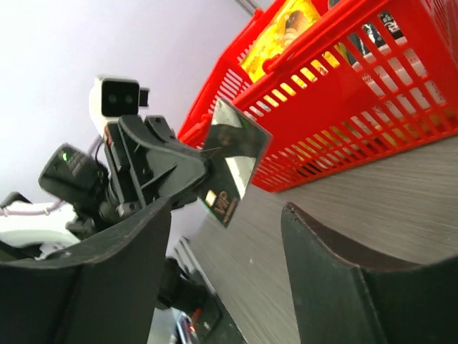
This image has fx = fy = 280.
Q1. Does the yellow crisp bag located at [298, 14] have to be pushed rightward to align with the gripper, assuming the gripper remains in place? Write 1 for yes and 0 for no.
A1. 0

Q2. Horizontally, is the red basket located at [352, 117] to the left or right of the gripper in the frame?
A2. right

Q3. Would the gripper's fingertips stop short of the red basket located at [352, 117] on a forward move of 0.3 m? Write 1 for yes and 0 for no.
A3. 0

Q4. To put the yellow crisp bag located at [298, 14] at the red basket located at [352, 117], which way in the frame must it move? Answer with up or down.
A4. down

